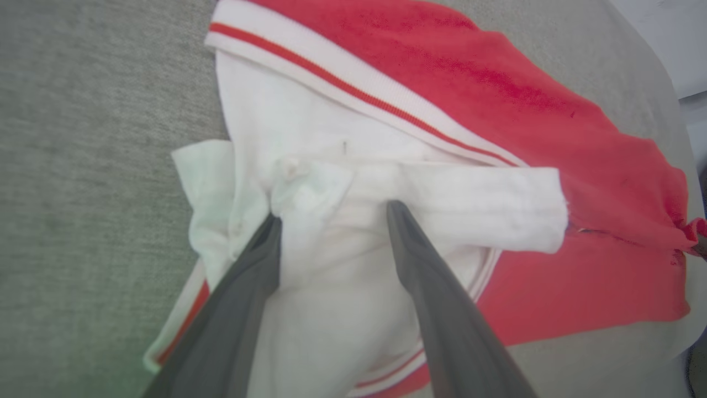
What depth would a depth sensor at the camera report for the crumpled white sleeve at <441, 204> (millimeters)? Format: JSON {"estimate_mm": 106}
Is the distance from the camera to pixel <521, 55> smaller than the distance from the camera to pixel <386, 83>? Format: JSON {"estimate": false}
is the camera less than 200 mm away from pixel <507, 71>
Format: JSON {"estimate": true}
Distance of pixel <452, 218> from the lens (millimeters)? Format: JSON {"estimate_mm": 106}
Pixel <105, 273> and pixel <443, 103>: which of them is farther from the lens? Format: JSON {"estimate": "pixel <443, 103>"}
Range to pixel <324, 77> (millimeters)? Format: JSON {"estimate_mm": 106}
